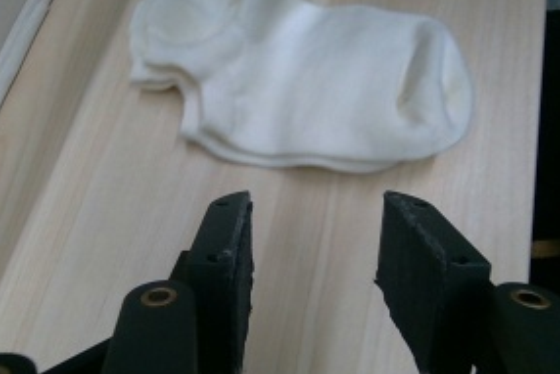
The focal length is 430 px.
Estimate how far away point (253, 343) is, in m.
0.164
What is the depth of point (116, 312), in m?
0.170
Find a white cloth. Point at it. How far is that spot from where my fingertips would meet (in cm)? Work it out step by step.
Where the fingertips would meet: pixel (318, 222), depth ≈ 11.2 cm
White cloth: pixel (318, 85), depth ≈ 19.8 cm
Ahead = object depth - fingertip depth = 19.8 - 11.2 = 8.6 cm
Right of the fingertips ≈ 0.8 cm
Down from the fingertips ≈ -5.9 cm
Straight-line distance = √(ahead² + right² + down²) = √(8.6² + 0.8² + (-5.9)²) = 10.5 cm
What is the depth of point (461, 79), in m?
0.196
